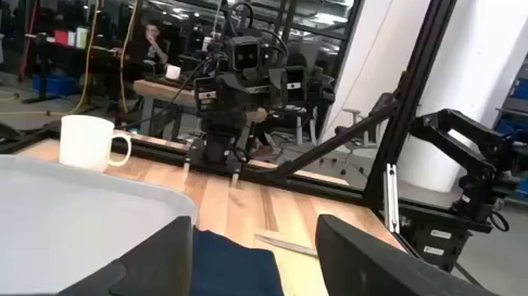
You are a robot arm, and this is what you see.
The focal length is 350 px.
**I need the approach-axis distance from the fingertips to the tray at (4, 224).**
around 27.3cm

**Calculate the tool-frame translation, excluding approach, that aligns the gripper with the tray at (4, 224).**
27.6cm left, 14.8cm down

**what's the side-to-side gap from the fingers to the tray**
27.6cm left

